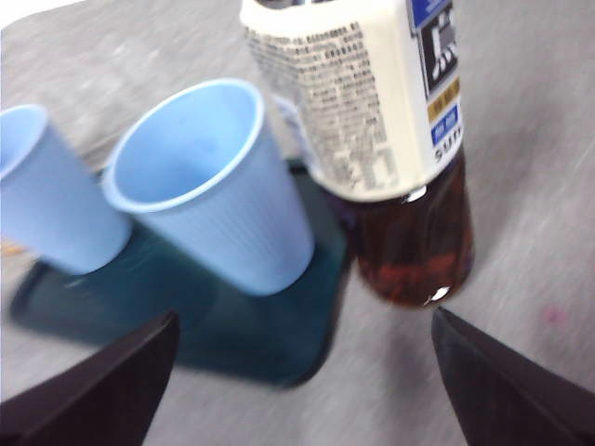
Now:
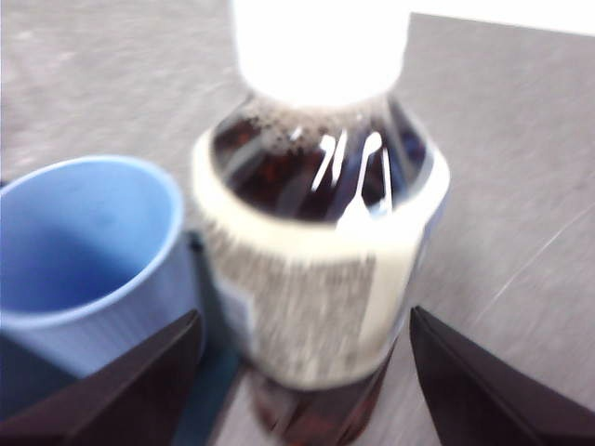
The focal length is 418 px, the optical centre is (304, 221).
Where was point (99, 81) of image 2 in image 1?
[184, 64]
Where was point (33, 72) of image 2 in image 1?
[132, 75]
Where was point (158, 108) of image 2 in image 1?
[236, 69]
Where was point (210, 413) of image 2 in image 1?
[332, 290]
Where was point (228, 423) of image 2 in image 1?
[349, 297]
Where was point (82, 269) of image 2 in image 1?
hidden
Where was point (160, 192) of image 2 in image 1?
[242, 101]
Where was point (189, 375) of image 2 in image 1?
on the gripper
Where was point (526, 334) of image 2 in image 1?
out of view
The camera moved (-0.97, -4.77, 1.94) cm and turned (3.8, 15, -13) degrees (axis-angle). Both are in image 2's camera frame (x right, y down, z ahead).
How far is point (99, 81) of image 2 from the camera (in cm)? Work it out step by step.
Match in image 1: (184, 64)
Lens distortion: small
With the camera's turn undone = (184, 64) rotated by (-3.8, -15, 13) degrees = (100, 43)
Parallax in y = 43 - 81 = -38 px
Pixels from centre = 43 - 221 = -178 px
Depth = (focal length · move down - pixels from centre · move ahead) / parallax = (418 · (-4.77) - (-178) · 1.94) / (-38) = (-1993.86 - (-345.32)) / (-38) = -1648.54 / (-38) = 43.4 cm
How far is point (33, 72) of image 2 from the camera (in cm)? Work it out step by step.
Match in image 1: (132, 75)
Lens distortion: small
With the camera's turn undone = (132, 75) rotated by (-3.8, -15, 13) degrees = (35, 35)
Parallax in y = 35 - 72 = -37 px
Pixels from centre = 35 - 221 = -186 px
Depth = (focal length · move down - pixels from centre · move ahead) / parallax = (418 · (-4.77) - (-186) · 1.94) / (-37) = (-1993.86 - (-360.84)) / (-37) = -1633.02 / (-37) = 44.1 cm
